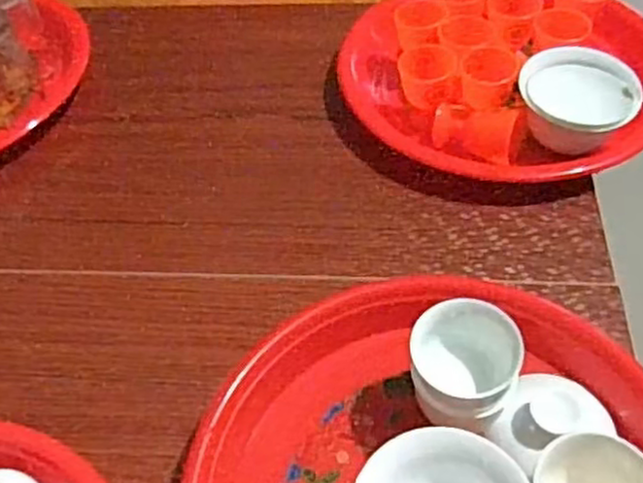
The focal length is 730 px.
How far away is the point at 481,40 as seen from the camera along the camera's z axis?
555 mm

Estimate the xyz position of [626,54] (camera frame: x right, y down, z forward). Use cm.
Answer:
(24.0, -14.7, 56.7)

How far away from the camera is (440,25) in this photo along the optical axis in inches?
22.37

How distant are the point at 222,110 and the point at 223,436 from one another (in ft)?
0.993

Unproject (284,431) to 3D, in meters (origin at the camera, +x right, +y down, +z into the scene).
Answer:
(-0.021, 0.106, 0.417)

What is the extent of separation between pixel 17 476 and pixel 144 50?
39.5 cm

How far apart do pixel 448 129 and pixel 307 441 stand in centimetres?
24.7

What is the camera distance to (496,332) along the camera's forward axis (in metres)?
0.379

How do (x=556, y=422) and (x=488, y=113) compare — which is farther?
(x=488, y=113)

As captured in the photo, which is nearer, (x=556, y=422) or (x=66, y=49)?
(x=556, y=422)

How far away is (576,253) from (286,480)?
237 mm

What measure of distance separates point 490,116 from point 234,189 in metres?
0.198

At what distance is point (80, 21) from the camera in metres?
0.663

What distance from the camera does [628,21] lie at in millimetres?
569

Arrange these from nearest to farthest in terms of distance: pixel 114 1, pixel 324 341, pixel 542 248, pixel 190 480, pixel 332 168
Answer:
pixel 190 480
pixel 324 341
pixel 542 248
pixel 332 168
pixel 114 1

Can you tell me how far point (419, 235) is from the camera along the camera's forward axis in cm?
50.1

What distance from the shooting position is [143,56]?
0.645 metres

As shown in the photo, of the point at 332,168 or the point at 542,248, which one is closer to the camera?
the point at 542,248

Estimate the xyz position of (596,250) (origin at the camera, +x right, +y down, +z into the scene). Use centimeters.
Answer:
(18.2, 0.6, 48.3)

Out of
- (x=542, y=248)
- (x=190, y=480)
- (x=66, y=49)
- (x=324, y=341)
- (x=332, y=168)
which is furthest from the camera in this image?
(x=66, y=49)

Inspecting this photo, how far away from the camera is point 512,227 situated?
0.503 metres

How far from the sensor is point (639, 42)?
1.856 feet

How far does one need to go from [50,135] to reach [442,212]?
0.325 m
